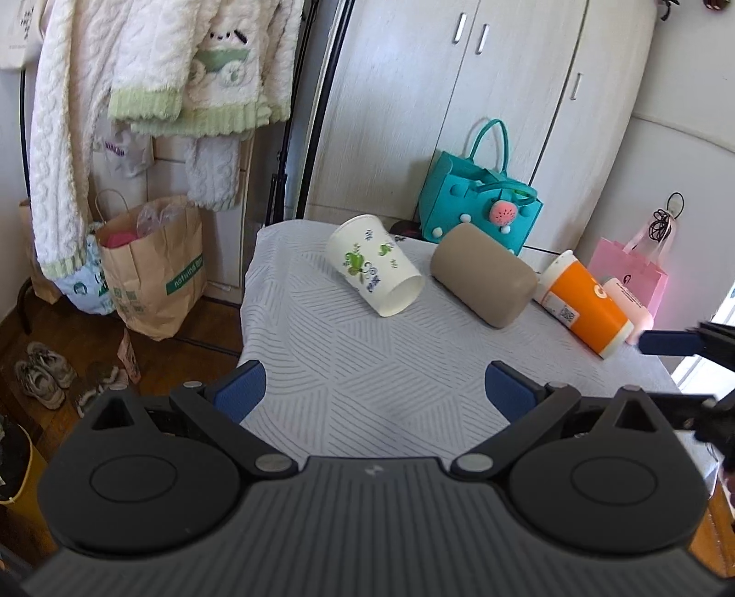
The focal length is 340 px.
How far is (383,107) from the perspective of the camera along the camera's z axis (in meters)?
0.828

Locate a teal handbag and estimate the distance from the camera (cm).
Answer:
[478,211], 82.5 cm

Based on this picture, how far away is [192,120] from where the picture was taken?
1.564 feet

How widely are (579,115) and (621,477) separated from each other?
3.952ft

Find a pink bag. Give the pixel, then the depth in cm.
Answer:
[639,271], 80.6 cm

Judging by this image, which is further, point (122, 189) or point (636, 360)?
point (122, 189)

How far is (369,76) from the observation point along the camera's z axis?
77.2cm

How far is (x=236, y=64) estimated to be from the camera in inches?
18.19

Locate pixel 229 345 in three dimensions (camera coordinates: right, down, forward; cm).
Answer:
(-47.9, 20.6, 108.5)

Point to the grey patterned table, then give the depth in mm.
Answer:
(368, 367), 266 mm

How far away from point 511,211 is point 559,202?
1.443 ft

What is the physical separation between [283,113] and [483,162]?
57.9 centimetres

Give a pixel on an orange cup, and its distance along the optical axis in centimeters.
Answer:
(584,307), 36.1 centimeters

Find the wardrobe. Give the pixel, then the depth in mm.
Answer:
[460, 115], 858 mm

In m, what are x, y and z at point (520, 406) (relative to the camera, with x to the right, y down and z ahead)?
(0.052, 0.042, 0.106)

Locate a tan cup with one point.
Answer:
(483, 280)

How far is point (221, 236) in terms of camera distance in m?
1.105

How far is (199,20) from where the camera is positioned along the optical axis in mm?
341

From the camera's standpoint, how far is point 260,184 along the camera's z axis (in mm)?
1124

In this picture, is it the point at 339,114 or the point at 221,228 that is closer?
the point at 339,114

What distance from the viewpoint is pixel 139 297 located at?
0.747 metres

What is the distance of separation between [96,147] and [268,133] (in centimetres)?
64.0

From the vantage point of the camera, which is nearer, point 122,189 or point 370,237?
point 370,237
